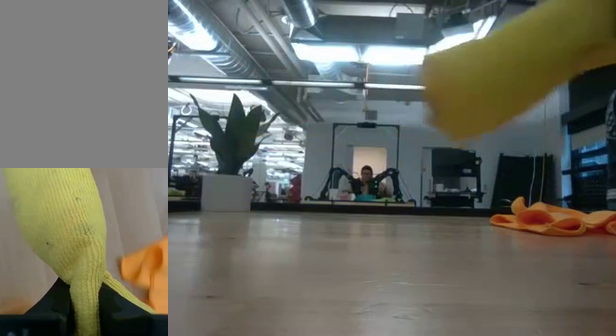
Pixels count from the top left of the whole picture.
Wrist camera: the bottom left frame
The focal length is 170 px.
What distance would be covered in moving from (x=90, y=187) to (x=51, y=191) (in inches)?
0.98

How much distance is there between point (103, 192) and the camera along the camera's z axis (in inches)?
11.33

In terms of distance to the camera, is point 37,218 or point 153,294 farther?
point 153,294

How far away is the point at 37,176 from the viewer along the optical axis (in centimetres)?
10.0

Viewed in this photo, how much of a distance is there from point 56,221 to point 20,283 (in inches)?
6.62

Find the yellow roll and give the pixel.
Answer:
(85, 276)

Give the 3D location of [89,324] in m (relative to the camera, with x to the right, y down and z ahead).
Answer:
(0.002, 0.032, 0.074)

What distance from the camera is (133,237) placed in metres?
0.310

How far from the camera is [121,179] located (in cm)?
30.3

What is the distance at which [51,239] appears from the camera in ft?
0.315

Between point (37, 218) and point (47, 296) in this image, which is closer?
point (47, 296)

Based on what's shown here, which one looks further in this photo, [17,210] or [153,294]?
[153,294]

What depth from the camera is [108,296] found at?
0.071m

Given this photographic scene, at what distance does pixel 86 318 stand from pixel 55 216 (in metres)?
0.057

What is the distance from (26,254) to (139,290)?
0.202 metres

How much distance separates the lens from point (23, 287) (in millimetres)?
232

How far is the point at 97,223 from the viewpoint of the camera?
0.098m

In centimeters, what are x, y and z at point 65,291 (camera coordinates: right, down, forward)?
(-0.9, 1.8, 7.4)
